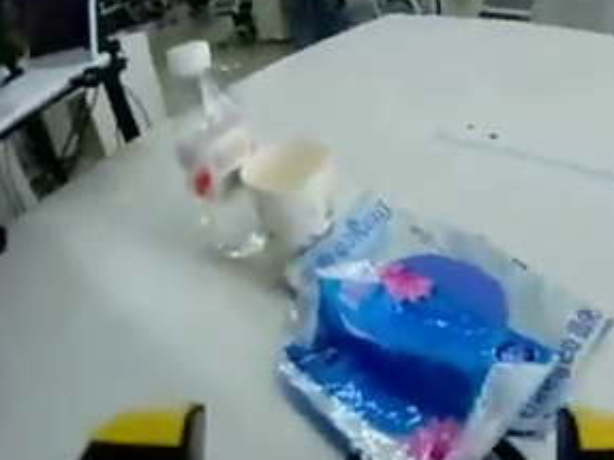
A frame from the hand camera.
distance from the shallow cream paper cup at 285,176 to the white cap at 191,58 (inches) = 4.3
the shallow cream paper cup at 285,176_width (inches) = 2.4
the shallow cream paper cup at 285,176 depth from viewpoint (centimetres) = 31.8
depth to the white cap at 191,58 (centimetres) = 28.3
